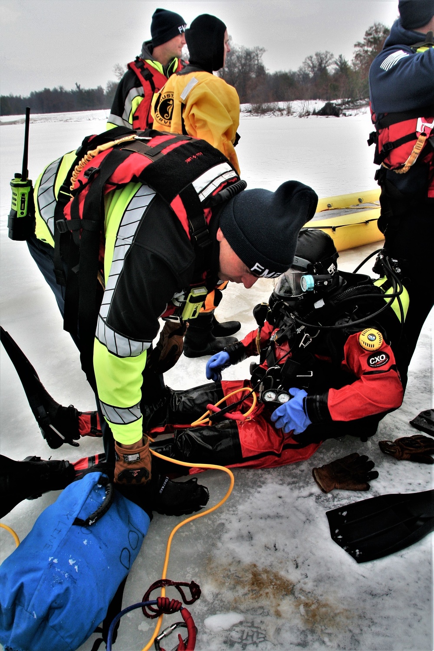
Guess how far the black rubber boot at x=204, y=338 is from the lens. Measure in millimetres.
2109 millimetres
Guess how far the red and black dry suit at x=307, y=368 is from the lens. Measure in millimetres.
1500 millimetres
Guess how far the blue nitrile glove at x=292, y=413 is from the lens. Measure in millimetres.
1387 millimetres
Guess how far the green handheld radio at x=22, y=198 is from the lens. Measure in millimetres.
1366 millimetres
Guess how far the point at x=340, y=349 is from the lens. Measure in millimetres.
1455 millimetres
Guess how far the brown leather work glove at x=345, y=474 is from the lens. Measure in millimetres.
1437 millimetres
